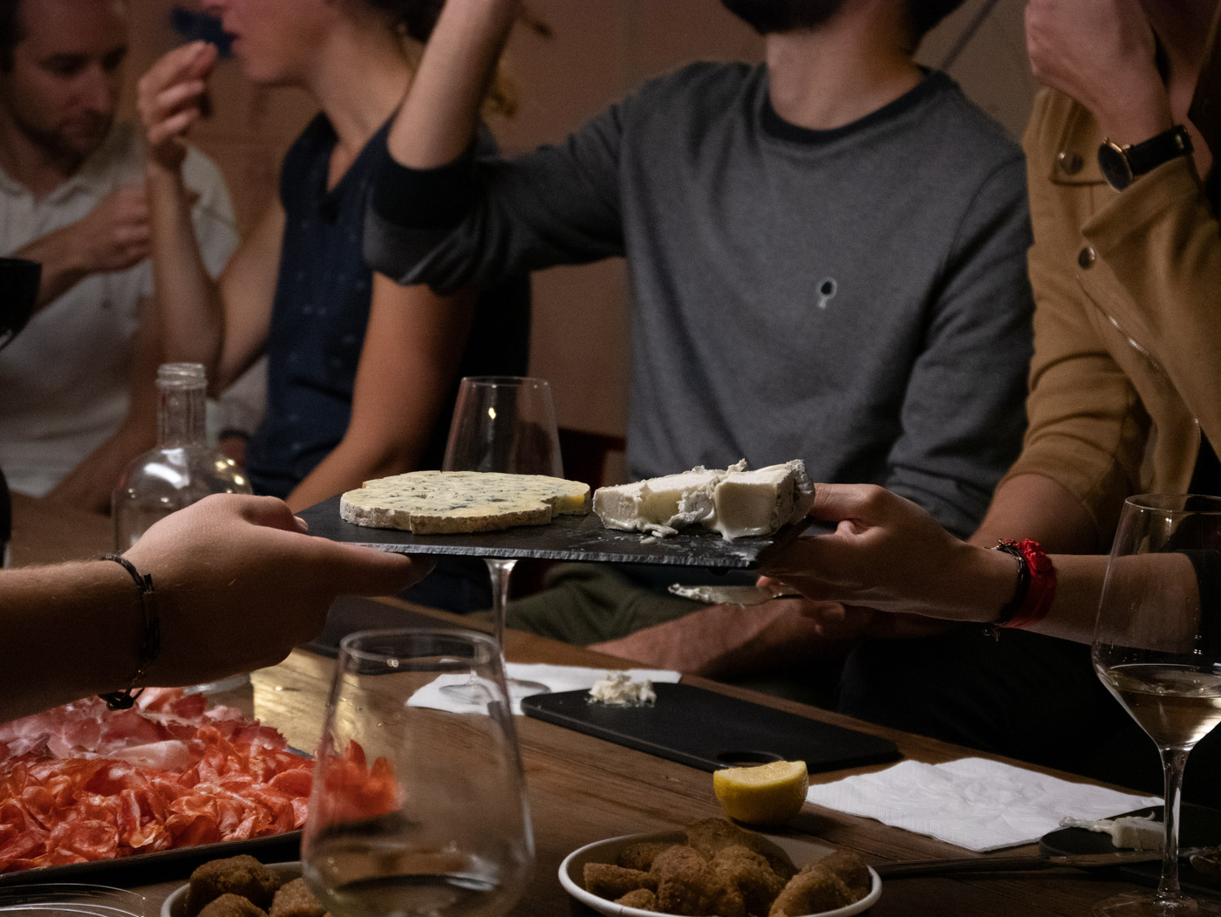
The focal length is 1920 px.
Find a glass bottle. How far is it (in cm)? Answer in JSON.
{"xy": [173, 458], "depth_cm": 139.3}
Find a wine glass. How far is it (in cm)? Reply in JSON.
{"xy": [509, 449], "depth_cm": 123.9}
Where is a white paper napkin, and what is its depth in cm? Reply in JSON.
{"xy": [972, 800], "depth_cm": 110.1}
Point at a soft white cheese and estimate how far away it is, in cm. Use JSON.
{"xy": [711, 501], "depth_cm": 107.3}
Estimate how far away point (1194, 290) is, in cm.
143.4
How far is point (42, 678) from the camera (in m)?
0.917
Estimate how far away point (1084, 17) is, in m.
1.573
